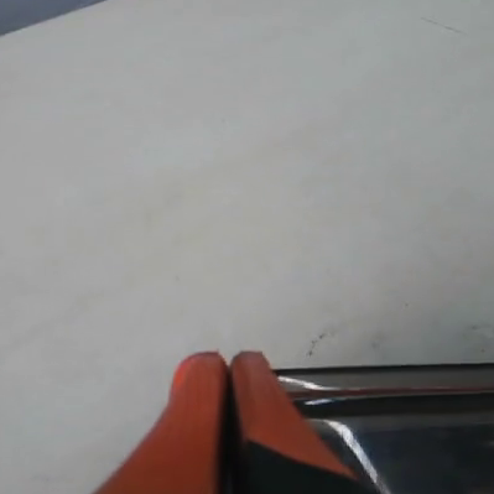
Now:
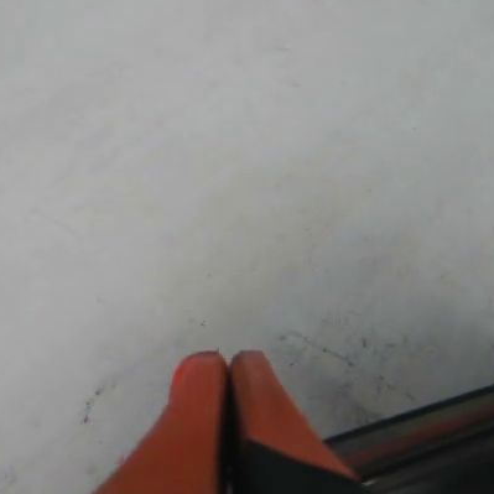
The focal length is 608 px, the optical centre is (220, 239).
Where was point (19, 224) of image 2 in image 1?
[274, 211]
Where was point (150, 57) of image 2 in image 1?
[386, 95]
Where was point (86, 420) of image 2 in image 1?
[310, 353]
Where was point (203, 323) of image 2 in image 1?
[407, 304]
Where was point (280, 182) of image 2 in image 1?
[489, 203]
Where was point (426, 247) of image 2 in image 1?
out of view
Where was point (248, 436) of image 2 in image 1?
on the gripper
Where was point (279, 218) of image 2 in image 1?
[484, 232]
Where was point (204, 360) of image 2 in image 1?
on the gripper
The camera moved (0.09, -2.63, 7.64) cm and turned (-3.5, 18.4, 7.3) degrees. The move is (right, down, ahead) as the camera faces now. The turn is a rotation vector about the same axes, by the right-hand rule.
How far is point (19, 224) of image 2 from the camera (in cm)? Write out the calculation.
In image 1: (274, 211)
Lens distortion: small
Corrected for the turn = (274, 211) rotated by (3.5, -18.4, -7.3) degrees = (70, 178)
Shift in x = 70 - 19 = 51 px
Pixels from centre = 70 - 220 = -150 px
Depth = (focal length * move right - pixels from centre * move ahead) / shift = (608 * 0.09 - (-150) * 7.64) / 51 = (54.72 - (-1146)) / 51 = 1200.72 / 51 = 23.5 cm
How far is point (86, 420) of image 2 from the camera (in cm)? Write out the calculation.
In image 1: (310, 353)
Lens distortion: small
Corrected for the turn = (310, 353) rotated by (3.5, -18.4, -7.3) degrees = (125, 315)
Shift in y = 315 - 420 = -105 px
Pixels from centre = 315 - 239 = 76 px
Depth = (focal length * move down - pixels from centre * move ahead) / shift = (608 * (-2.63) - 76 * 7.64) / (-105) = (-1599.04 - 580.64) / (-105) = -2179.68 / (-105) = 20.8 cm
